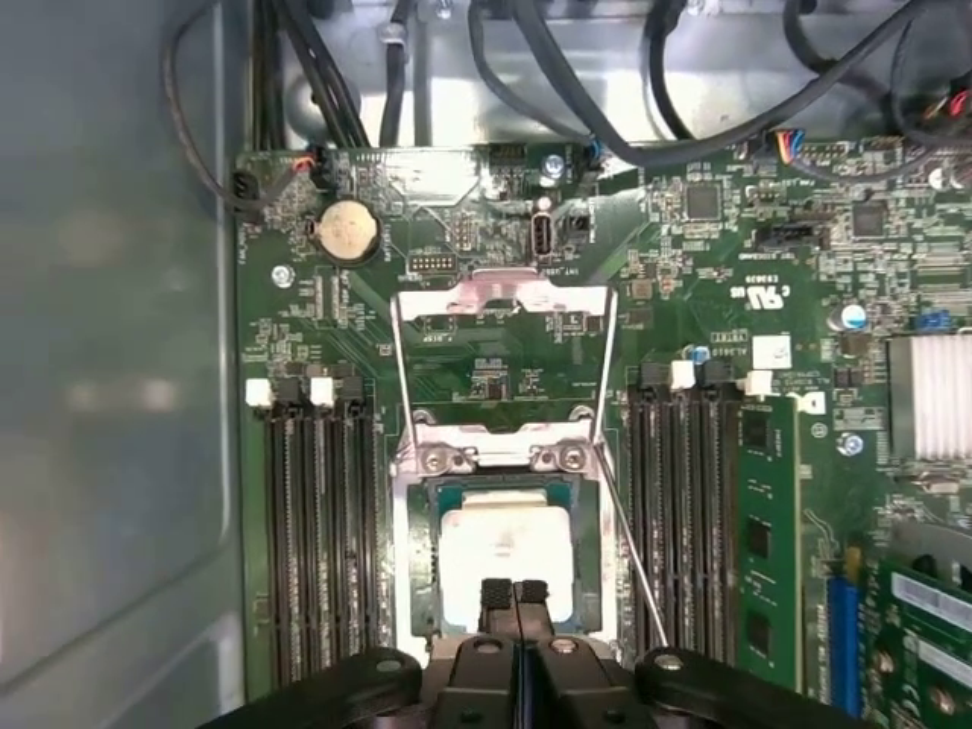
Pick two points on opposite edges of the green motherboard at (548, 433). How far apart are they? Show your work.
Actual size ~ 22.8 cm
Opposite edges: (242, 431), (924, 436)
Size in pixels = sqrt((924 - 242)**2 + (436 - 431)**2) = 682 px
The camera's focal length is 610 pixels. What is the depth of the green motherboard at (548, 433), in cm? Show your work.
Distance from the camera = focal length * actual size / size in pixels = 610 * 22.8 / 682 = 20.4 cm
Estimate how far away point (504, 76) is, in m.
0.223
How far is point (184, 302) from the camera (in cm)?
17.7
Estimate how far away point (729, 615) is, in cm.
20.3
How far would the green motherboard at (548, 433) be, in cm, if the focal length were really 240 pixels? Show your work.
Distance from the camera = focal length * actual size / size in pixels = 240 * 22.8 / 682 = 8.0 cm
